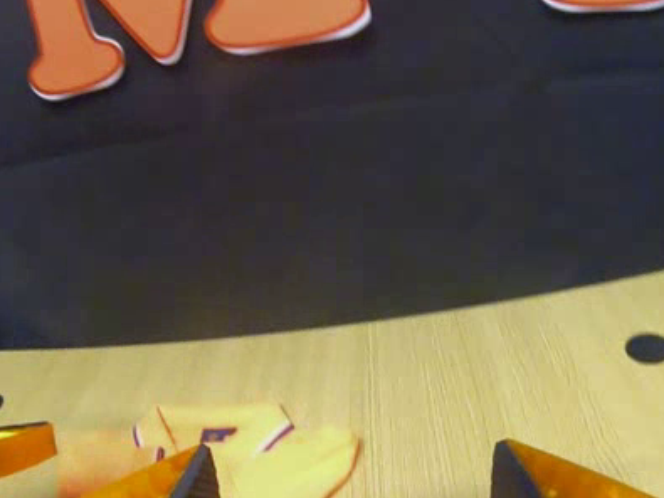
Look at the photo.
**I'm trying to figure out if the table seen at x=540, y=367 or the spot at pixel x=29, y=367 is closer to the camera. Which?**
The table seen at x=540, y=367 is nearer.

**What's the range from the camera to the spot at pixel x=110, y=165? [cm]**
Roughly 52.9 centimetres from the viewpoint.

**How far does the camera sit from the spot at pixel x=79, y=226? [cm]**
It's about 58.0 centimetres away.

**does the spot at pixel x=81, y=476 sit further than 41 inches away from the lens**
No

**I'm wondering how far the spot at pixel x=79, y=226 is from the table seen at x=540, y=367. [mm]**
Approximately 533 millimetres.

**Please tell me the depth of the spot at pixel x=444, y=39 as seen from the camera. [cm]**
43.4 centimetres or so.

